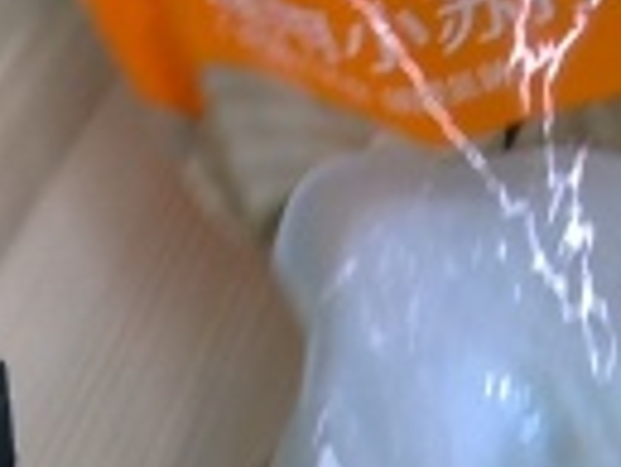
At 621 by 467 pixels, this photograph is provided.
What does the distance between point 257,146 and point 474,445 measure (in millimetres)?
53

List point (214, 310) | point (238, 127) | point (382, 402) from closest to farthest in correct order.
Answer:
point (382, 402) → point (238, 127) → point (214, 310)

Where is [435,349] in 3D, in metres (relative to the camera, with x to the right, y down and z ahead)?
(0.015, 0.015, 0.129)

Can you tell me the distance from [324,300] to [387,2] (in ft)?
0.200

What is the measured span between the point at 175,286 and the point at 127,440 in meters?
0.029

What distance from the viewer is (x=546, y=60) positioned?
0.541 feet

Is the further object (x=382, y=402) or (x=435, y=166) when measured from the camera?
(x=435, y=166)

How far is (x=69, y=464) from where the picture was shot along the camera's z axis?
14.9cm

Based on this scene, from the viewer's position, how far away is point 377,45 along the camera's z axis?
6.62 inches

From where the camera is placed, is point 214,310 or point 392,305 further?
point 214,310

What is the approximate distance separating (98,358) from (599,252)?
0.076m

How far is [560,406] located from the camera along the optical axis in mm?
126

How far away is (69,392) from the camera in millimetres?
156

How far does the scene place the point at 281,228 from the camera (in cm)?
14.1

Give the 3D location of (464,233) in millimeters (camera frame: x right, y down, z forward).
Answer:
(21, 0, 141)

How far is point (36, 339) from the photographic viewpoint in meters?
0.161

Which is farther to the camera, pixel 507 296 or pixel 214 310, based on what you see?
pixel 214 310

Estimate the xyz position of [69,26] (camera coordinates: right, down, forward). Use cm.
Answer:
(-4.6, -3.9, 20.5)

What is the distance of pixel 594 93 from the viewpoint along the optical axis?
162 millimetres

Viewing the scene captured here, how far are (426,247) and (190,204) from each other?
5.7 cm

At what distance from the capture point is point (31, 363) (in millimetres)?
158

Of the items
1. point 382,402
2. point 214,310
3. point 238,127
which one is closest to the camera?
point 382,402
